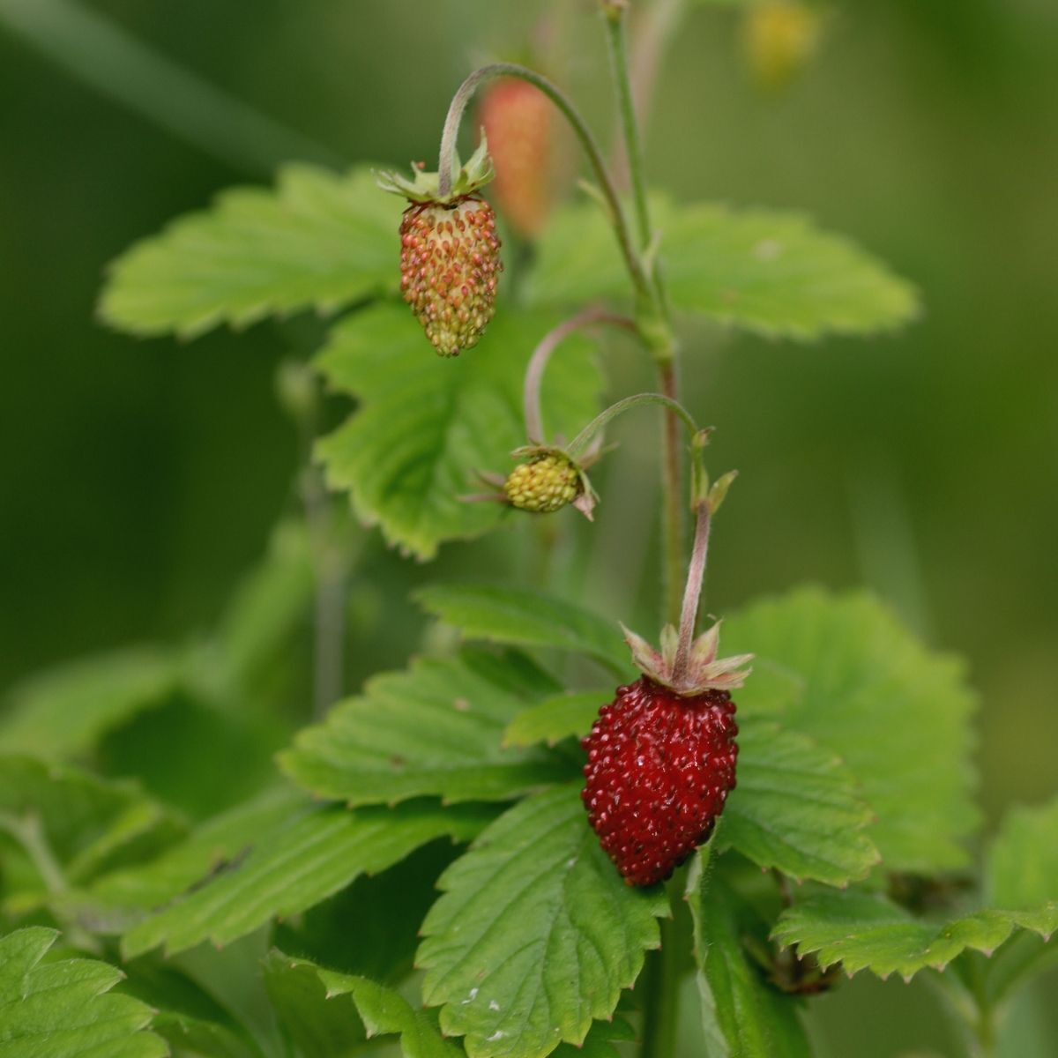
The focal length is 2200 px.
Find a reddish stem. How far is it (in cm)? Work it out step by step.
Location: (693, 589)
Edges: (678, 684), (705, 501)
Span in the image = √((705 - 678)² + (684 - 501)²) = 185 px
Actual span ≈ 1.3 cm
Distance from the camera = focal length · actual span / span in the image = 2200 · 1.3 / 185 = 15.5 cm
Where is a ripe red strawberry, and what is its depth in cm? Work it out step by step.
Location: (663, 758)
Edges: (629, 883), (714, 625)
Span in the image = √((714 - 629)² + (883 - 625)²) = 272 px
Actual span ≈ 2.0 cm
Distance from the camera = focal length · actual span / span in the image = 2200 · 2.0 / 272 = 16.2 cm
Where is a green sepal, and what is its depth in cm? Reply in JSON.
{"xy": [432, 180], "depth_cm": 15.7}
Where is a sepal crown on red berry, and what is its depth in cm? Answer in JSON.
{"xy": [694, 663], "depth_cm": 16.0}
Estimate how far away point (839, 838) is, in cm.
16.1
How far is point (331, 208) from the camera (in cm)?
22.5
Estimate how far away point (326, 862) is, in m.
0.17
